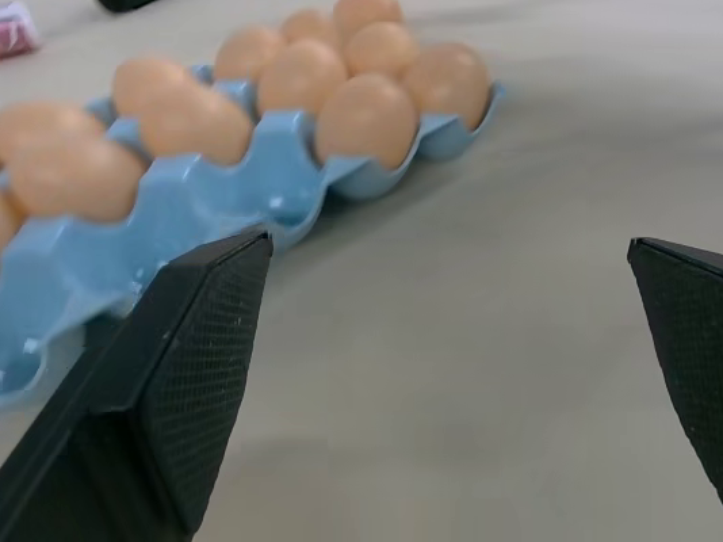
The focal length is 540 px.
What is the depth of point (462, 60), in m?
0.243
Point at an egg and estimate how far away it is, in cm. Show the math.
Position in the image: (367, 118)
Edges: (318, 115), (418, 124)
Span in pixels = sqrt((418 - 318)**2 + (124 - 115)**2) = 100 px
True span ~ 4.2 cm
Distance from the camera = focal length * true span / span in pixels = 540 * 4.2 / 100 = 22.7 cm
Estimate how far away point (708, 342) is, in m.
0.077
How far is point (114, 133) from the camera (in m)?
0.213
